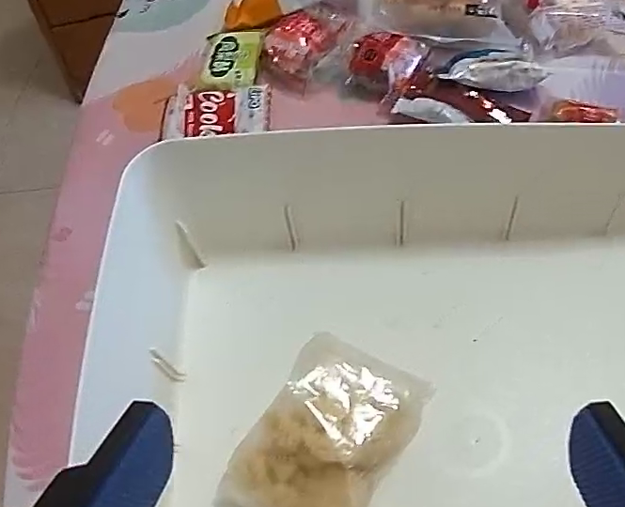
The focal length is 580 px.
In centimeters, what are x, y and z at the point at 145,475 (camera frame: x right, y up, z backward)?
(-3.2, -4.2, -10.1)

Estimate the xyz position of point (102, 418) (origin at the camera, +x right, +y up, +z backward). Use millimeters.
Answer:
(-84, -64, -212)

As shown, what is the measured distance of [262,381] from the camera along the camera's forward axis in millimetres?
286

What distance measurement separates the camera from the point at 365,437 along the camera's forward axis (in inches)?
9.68

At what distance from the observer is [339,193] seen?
0.942 ft

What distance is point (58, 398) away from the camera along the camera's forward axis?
295mm

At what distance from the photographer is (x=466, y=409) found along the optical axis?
26.6cm

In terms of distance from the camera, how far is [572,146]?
25.5 centimetres

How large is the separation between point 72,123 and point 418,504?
143.0 cm

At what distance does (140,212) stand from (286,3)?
0.240 m

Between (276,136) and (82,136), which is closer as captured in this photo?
(276,136)

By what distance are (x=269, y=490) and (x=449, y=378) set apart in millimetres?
104

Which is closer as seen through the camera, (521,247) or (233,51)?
(521,247)

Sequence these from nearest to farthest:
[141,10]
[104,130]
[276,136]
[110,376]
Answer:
[110,376] < [276,136] < [104,130] < [141,10]

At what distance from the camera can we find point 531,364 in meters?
0.274

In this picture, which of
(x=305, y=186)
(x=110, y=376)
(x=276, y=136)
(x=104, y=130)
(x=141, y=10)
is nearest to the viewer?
(x=110, y=376)

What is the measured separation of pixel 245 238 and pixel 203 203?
0.033m

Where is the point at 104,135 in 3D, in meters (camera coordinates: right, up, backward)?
(-0.154, 0.086, -0.402)

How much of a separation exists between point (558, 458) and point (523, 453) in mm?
18

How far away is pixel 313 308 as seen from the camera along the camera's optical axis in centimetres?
30.5

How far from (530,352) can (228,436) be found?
157 mm

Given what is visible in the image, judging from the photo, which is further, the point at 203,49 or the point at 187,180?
the point at 203,49

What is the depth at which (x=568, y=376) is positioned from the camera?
0.268 metres
